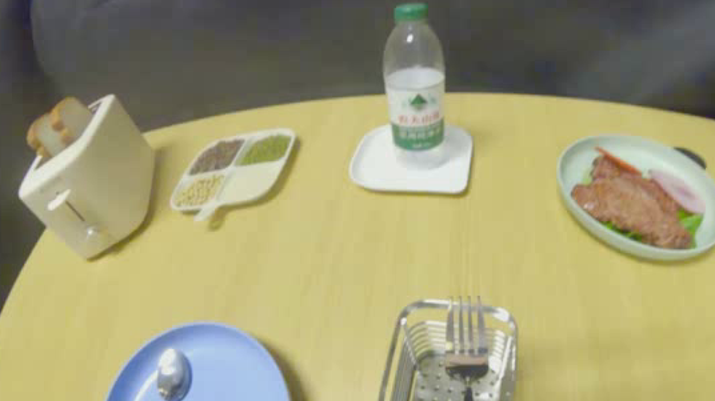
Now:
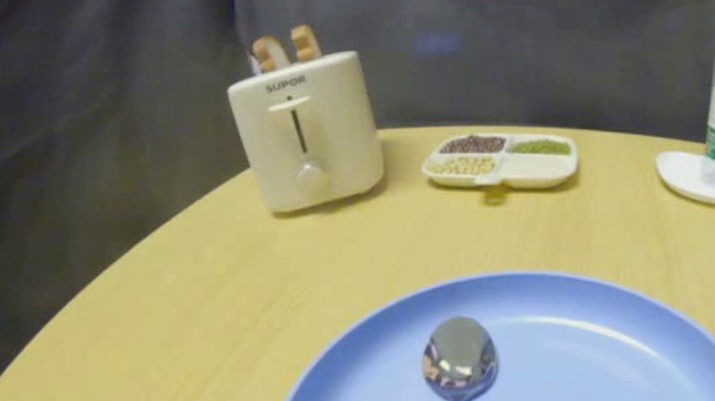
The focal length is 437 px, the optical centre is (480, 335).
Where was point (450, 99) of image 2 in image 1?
[219, 83]
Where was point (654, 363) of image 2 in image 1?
[259, 376]
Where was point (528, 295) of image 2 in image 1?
[201, 335]
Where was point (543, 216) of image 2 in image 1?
[244, 234]
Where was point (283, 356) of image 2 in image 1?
[107, 384]
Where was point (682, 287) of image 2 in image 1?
[312, 299]
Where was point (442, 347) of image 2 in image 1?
[162, 378]
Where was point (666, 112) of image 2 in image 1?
hidden
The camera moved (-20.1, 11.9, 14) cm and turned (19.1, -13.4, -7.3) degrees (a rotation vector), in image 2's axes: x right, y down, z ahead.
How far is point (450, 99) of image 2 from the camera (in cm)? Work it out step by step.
Same point in image 1: (219, 83)
Lens distortion: too large to triangulate
Estimated depth ≈ 63.5 cm
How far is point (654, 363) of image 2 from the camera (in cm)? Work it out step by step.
Same point in image 1: (259, 376)
Lens distortion: too large to triangulate
Estimated depth ≈ 19.9 cm
